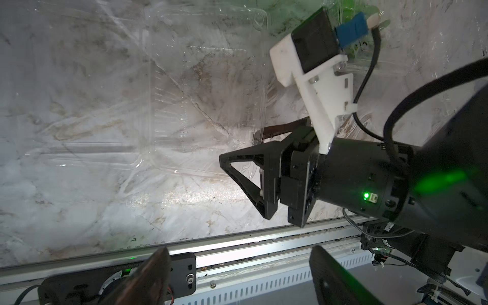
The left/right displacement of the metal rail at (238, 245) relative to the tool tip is 6 mm left.
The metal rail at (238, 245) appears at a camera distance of 321 mm.
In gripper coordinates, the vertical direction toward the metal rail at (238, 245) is down.
